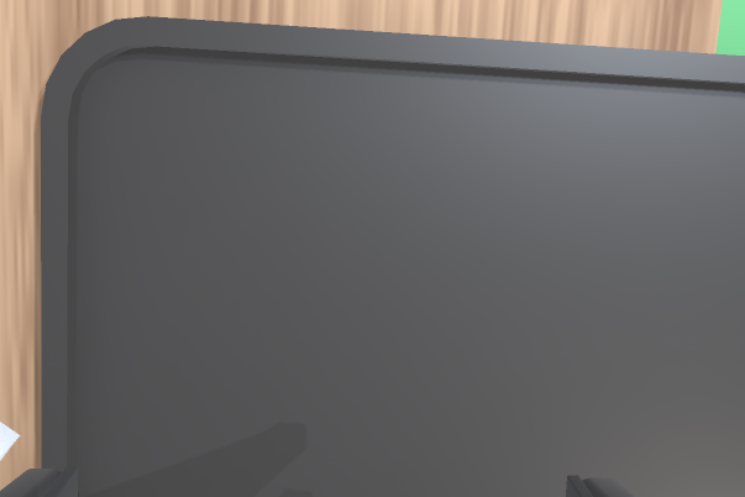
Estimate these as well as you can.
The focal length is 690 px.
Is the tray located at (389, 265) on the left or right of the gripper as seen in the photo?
right
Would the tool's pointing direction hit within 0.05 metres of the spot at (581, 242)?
No.
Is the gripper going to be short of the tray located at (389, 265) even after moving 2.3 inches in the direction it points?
Yes.
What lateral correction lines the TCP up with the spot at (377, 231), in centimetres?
About 1.5 centimetres to the right.
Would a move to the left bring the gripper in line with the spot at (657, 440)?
No.
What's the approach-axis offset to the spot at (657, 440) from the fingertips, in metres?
About 0.102 metres along the axis.
